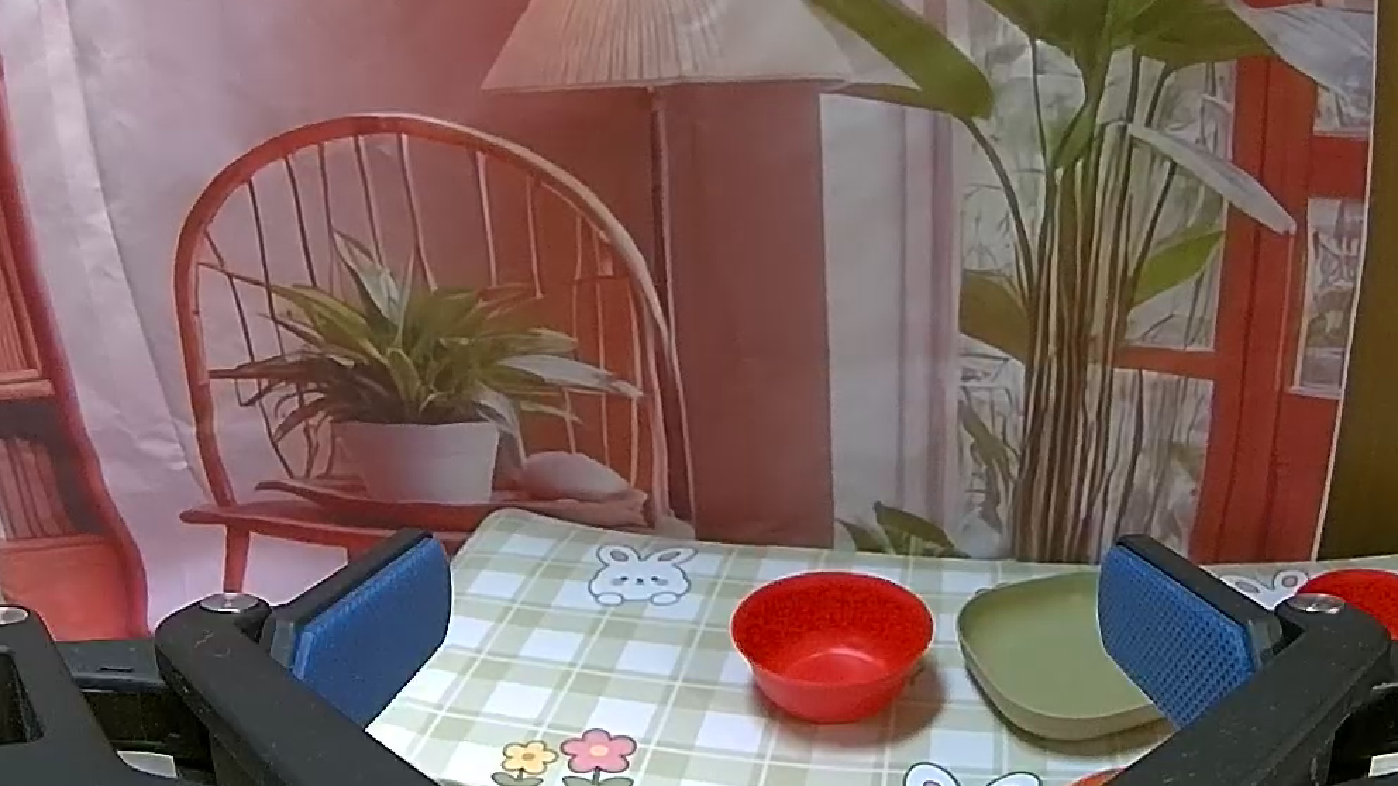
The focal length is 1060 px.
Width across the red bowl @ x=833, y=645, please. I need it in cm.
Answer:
That'd be about 11.0 cm.
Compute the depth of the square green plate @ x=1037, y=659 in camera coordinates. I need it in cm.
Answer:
I'd estimate 58.3 cm.
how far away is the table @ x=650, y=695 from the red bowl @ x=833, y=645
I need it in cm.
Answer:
Just about 11.2 cm.
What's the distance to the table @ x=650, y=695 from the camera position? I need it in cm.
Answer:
57.0 cm or so.
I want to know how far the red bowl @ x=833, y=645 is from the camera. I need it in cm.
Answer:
The red bowl @ x=833, y=645 sits about 59.9 cm away.
